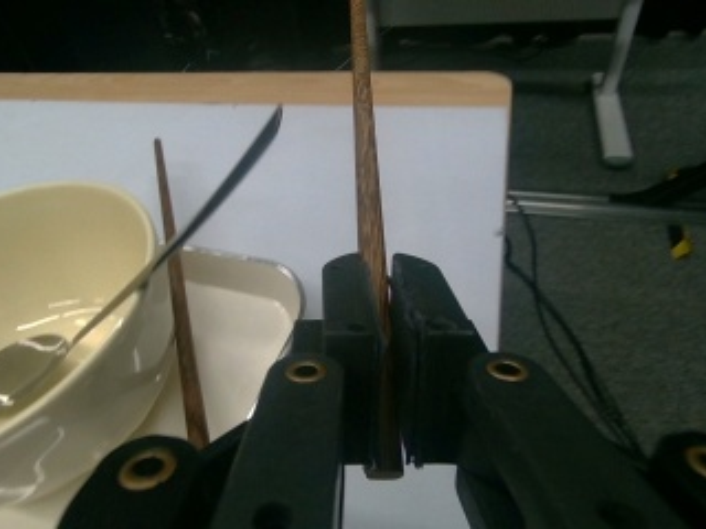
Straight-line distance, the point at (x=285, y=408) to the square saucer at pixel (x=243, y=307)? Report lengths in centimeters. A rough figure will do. 16cm.
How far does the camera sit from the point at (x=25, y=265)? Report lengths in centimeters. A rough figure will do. 20cm.
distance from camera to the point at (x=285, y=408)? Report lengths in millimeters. 62mm.
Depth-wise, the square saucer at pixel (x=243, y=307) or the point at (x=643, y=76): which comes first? The square saucer at pixel (x=243, y=307).
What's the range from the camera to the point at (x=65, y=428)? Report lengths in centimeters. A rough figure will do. 13cm.
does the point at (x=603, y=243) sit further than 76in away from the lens No.
